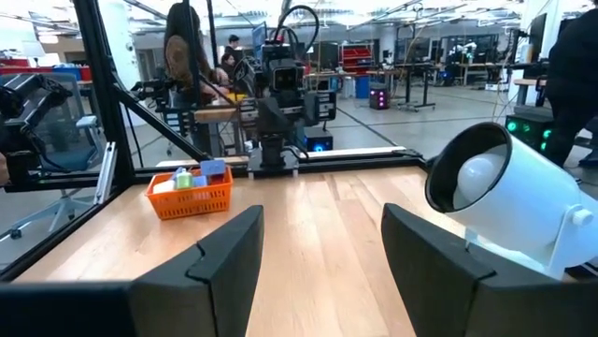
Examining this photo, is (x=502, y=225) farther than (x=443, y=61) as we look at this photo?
No

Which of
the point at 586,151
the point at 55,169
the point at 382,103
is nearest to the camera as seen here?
the point at 55,169

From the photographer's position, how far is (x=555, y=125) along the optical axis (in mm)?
2704

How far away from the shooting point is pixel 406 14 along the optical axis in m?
5.19

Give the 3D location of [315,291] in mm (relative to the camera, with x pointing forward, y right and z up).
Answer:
(359, 21, -148)

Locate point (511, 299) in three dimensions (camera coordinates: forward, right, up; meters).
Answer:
(0.050, 0.036, -0.022)

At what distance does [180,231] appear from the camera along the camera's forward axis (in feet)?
1.68

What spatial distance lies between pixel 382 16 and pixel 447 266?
19.349 feet

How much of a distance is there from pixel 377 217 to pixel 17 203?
10.249 ft

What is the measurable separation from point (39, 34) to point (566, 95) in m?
5.56

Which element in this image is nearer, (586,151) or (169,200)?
(169,200)

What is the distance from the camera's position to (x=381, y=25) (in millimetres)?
5321

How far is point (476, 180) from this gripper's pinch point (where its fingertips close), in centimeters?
27.6

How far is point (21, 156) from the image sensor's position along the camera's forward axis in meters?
0.69

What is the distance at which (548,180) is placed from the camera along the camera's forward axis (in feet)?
0.94

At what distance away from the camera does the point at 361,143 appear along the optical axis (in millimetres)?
3912

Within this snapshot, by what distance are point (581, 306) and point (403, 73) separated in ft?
20.43

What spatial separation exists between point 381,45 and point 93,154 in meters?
4.90

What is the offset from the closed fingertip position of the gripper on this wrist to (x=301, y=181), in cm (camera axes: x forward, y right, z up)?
(59.8, -0.2, -1.6)

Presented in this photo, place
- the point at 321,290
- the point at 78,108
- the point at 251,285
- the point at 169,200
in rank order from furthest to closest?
1. the point at 78,108
2. the point at 169,200
3. the point at 321,290
4. the point at 251,285

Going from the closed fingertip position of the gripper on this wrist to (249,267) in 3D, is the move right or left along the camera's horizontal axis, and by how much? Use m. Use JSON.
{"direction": "left", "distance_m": 0.024}

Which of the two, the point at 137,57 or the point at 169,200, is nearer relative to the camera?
the point at 169,200

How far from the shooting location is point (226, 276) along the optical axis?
68mm

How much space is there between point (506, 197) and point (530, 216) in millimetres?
35

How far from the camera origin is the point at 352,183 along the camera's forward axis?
0.68m

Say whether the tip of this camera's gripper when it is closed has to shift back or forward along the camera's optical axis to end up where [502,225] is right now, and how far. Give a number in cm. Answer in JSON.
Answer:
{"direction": "forward", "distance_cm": 18.5}

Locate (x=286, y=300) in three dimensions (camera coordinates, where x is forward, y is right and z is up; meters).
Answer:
(0.348, -0.013, -0.154)
